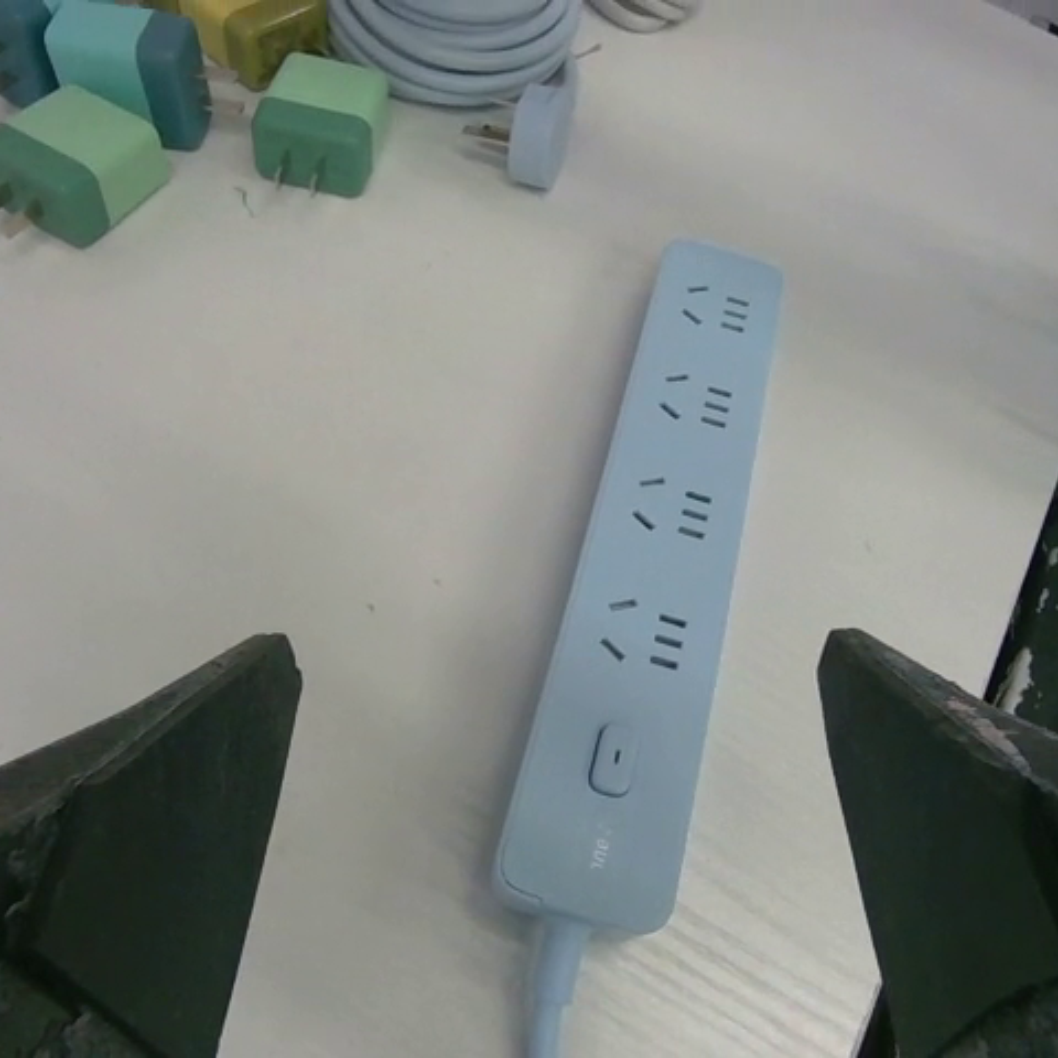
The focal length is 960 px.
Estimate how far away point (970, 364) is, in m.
0.369
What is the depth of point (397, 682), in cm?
26.8
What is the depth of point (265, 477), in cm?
29.4
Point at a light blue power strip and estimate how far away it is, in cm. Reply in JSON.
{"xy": [591, 854], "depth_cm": 22.6}
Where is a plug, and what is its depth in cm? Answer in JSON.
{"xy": [71, 159], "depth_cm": 30.9}
